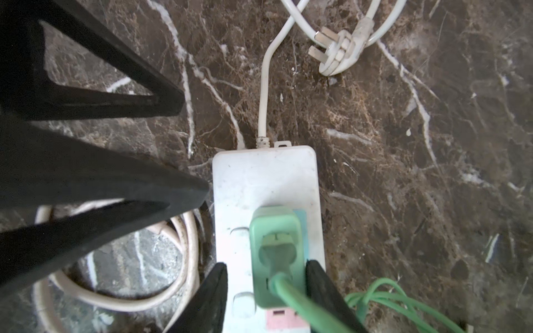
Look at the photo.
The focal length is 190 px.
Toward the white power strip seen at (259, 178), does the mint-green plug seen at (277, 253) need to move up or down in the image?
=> up
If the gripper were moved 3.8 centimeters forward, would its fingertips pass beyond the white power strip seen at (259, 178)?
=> No.
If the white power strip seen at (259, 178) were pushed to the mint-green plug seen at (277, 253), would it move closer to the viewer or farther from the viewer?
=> closer
